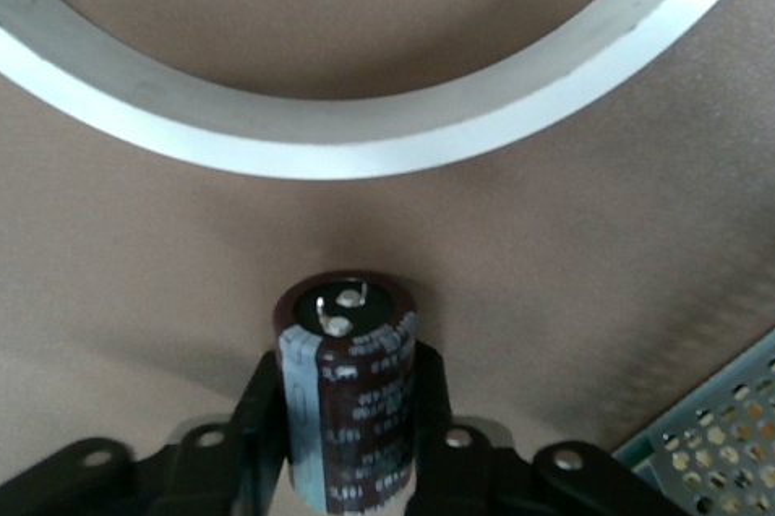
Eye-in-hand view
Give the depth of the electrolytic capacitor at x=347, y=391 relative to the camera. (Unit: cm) It's roughly 12.7 centimetres from the lens.
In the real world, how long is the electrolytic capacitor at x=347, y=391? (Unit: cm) Looks like 5.3 centimetres.
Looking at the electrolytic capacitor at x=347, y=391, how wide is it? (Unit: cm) About 2.8 centimetres across.
